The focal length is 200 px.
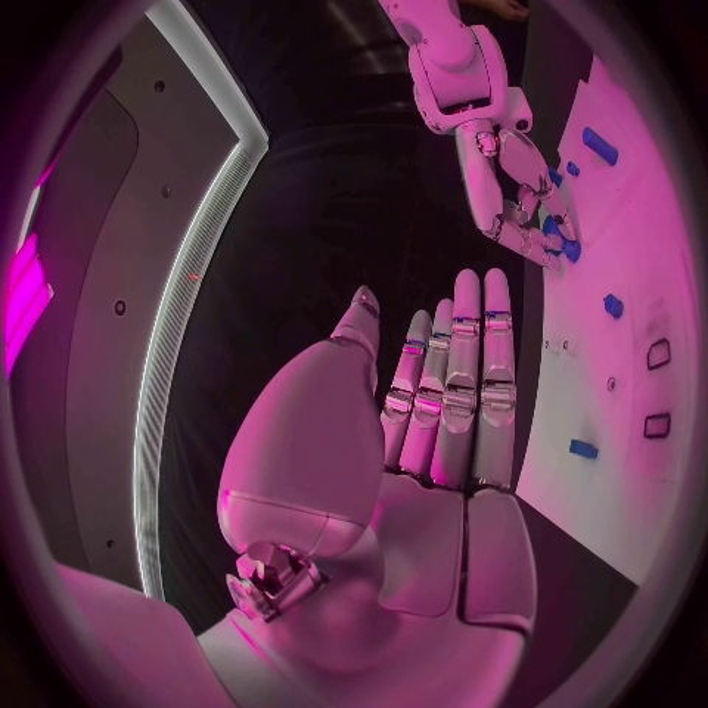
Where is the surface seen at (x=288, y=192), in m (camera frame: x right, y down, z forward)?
(-0.441, -0.819, 1.078)

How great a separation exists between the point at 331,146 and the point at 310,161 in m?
0.165

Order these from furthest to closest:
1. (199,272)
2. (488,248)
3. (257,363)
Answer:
(199,272)
(257,363)
(488,248)

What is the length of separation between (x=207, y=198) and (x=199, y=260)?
384 millimetres

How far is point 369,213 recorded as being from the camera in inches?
32.94

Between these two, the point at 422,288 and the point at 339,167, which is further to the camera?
the point at 339,167

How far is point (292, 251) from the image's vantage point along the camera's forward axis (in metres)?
0.919

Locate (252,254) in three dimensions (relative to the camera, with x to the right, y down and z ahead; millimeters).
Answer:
(-606, -458, 1016)

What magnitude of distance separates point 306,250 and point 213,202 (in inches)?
38.39

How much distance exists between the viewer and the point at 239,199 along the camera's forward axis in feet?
4.167

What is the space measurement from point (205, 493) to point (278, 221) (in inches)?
49.43

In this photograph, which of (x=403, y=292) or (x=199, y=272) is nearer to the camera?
(x=403, y=292)

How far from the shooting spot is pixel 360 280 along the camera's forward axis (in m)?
0.766

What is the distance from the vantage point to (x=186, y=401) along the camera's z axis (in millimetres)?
922

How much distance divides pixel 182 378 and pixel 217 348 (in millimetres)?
399

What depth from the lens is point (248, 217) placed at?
1142 millimetres

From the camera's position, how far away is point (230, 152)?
1.097 metres

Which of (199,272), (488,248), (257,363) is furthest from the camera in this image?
(199,272)

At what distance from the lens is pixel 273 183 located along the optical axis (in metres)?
1.173

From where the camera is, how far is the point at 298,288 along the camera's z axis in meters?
0.851

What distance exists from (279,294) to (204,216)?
950mm

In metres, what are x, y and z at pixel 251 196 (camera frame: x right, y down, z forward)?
(-0.805, -0.948, 1.219)

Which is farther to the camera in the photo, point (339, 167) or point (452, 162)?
point (339, 167)
